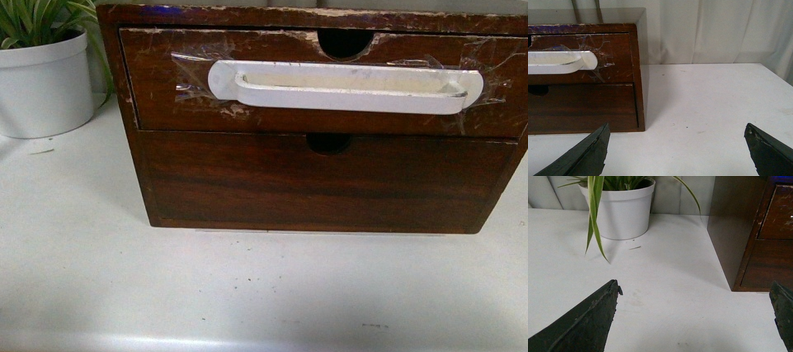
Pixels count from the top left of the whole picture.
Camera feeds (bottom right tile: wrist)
[INFO] distance, fingertips to the drawer at column 791, row 213: 0.221 meters
